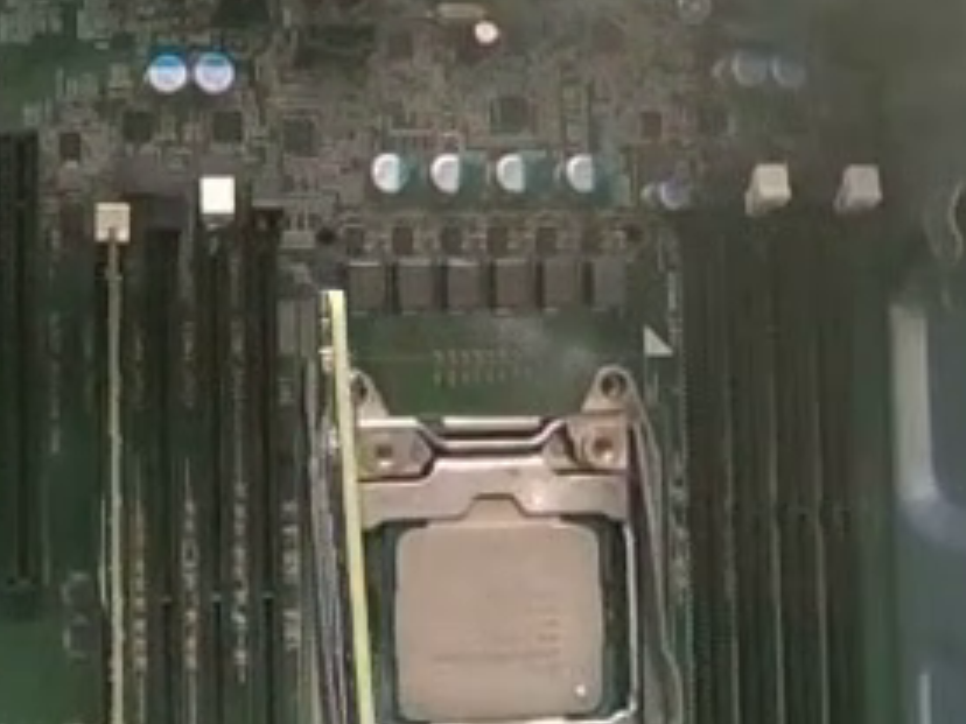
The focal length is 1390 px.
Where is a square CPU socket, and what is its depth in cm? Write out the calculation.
Position in the image: (495, 585)
Endpoints: (500, 501), (500, 722)
Size in pixels = 722 - 501 = 221 px
Actual size ~ 4.5 cm
Distance = focal length * actual size / size in pixels = 1390 * 4.5 / 221 = 28.3 cm
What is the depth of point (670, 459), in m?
0.30
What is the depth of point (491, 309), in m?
0.29
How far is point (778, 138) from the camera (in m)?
0.30
